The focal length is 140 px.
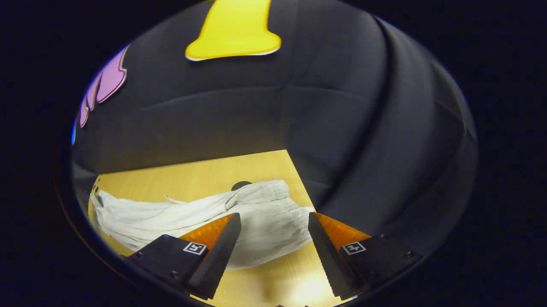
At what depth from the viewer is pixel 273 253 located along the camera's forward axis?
0.629 feet

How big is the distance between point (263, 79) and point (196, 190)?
39.9cm

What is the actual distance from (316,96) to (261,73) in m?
0.168

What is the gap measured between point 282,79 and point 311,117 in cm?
16.4

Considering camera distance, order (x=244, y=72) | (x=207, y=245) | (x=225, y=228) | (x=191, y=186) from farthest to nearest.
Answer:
(x=191, y=186)
(x=244, y=72)
(x=225, y=228)
(x=207, y=245)

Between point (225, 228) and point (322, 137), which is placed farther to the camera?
point (322, 137)

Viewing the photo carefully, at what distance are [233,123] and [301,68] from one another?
24.6 centimetres

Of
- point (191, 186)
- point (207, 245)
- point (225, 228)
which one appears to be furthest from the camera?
point (191, 186)

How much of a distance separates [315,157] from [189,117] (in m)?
0.454

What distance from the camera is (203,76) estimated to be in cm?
23.0

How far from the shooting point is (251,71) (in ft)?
0.824

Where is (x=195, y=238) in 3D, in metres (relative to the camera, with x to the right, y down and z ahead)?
(-0.066, 0.078, 0.080)

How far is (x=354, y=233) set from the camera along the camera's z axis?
0.085 m

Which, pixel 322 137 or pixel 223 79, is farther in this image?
pixel 322 137

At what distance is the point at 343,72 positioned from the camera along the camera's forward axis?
0.275 meters

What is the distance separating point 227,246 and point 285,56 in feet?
1.249

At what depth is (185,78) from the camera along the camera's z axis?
21.5 centimetres

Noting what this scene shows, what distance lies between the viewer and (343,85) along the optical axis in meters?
0.311

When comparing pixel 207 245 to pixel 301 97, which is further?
pixel 301 97

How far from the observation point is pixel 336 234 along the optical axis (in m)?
0.090

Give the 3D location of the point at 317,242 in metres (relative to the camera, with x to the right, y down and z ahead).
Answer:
(0.040, 0.091, 0.099)

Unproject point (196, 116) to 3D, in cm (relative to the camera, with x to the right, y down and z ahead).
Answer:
(-20.6, -12.3, 30.6)

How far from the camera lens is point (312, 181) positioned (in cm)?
56.5
